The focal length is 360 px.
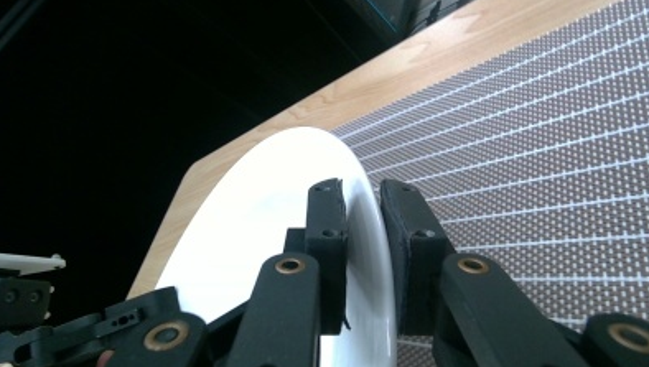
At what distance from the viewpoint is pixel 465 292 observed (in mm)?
61

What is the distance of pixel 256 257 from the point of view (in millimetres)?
200

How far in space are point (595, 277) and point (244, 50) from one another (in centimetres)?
135.7

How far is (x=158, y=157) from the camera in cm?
114.8

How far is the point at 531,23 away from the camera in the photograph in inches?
6.73

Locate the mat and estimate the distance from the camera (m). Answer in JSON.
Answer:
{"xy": [559, 157], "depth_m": 0.129}

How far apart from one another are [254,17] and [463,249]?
1.265 metres

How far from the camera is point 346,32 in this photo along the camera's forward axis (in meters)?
1.241

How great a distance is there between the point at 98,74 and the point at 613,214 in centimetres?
124.1

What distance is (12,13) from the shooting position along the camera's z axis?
0.943 metres

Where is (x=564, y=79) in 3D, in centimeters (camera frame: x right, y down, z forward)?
(9.7, -4.2, 14.3)

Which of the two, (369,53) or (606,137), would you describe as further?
(369,53)

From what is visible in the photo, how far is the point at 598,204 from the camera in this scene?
11.2 centimetres

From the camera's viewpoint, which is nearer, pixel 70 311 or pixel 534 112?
pixel 534 112

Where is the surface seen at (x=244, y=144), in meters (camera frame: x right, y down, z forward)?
(-0.089, -0.044, 0.403)

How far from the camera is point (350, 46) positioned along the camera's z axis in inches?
50.33

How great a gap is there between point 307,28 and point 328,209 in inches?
50.27

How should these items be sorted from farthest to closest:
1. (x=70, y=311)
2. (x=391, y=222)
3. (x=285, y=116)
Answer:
(x=70, y=311) → (x=285, y=116) → (x=391, y=222)
